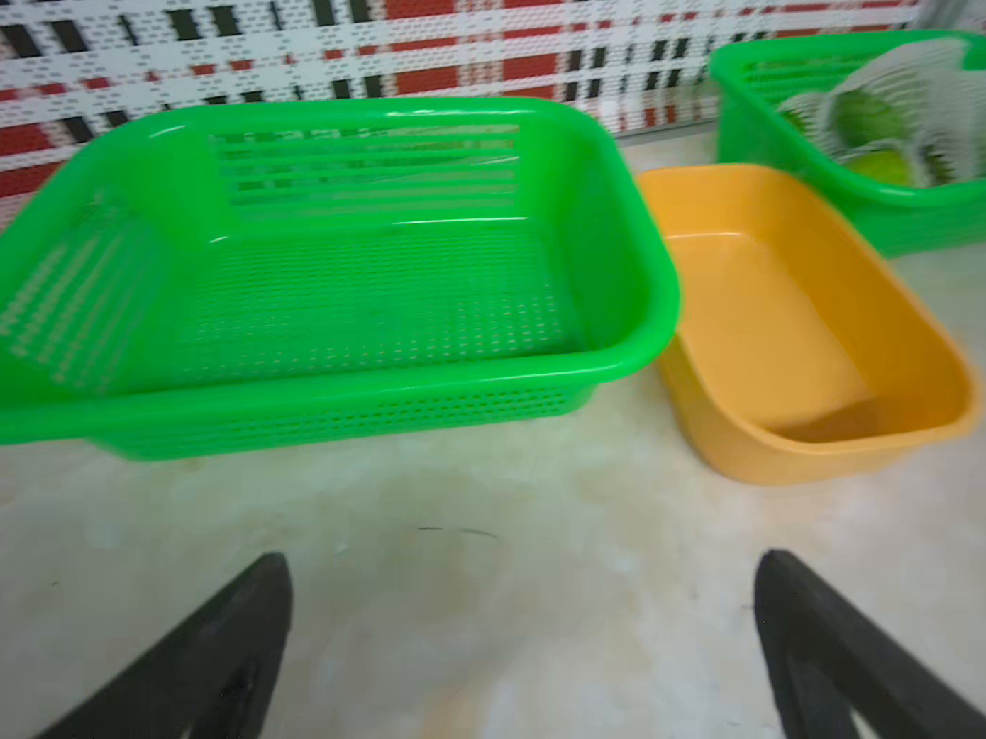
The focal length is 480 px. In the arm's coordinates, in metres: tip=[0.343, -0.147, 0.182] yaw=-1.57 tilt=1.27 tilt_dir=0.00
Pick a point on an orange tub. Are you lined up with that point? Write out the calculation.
Orange tub: at (793, 454)
Going straight down, the gripper lands at: (516, 724)
Offset right in the picture: about 0.139 m
Offset up in the picture: about 0.093 m
Picture right, in the arm's axes = (cos(yaw), sin(yaw)) = (cos(-1.57), sin(-1.57)) = (0.001, -1.000)
Picture up, in the arm's axes = (-sin(yaw), cos(yaw)) = (1.000, 0.001)
Move = offset right * picture right + offset up * picture up = 0.139 * (0.001, -1.000) + 0.093 * (1.000, 0.001) = (0.093, -0.139) m
New position = tip + move = (0.343, -0.147) + (0.093, -0.139) = (0.436, -0.286) m
Length of the move = sqrt(0.093^2 + (-0.139)^2) = 0.167 m
Lined up (within 0.02 m)? 0.167 >= 0.02, so no
